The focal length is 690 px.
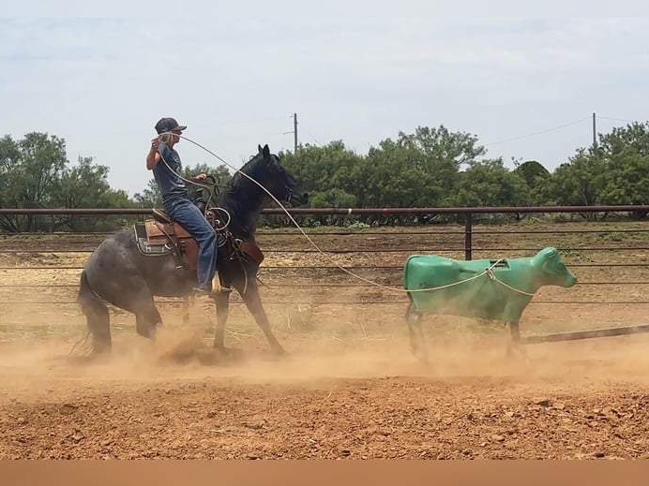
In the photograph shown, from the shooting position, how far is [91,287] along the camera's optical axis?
685 cm

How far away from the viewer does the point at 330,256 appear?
16.2 metres

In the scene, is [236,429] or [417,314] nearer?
[236,429]

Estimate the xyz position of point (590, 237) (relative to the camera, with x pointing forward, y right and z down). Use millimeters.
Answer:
(20396, 7904, -168)

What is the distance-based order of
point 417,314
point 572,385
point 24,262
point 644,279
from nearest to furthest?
point 572,385
point 417,314
point 644,279
point 24,262

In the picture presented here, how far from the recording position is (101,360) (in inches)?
271

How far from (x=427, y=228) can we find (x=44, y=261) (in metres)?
14.3

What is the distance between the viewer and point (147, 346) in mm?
7303

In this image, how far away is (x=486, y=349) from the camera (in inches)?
278

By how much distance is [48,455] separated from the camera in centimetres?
386

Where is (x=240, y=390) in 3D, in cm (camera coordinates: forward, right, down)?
(532, -65, 114)

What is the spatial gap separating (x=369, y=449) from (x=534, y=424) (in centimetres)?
112

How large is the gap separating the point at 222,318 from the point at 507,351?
280cm

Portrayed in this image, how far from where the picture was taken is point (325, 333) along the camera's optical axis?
837 cm

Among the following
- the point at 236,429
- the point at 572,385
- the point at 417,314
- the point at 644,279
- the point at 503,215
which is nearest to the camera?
the point at 236,429

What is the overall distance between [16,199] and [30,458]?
1090 inches

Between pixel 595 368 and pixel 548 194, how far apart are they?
3335 cm

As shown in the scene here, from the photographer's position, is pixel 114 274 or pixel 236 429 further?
pixel 114 274

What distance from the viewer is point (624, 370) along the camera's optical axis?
6.13 meters

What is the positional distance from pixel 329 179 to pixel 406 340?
24626mm

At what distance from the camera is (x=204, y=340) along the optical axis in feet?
25.7

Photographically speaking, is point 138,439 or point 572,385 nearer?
point 138,439

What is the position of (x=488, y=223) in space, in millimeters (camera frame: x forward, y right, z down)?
(29327, 6999, -843)
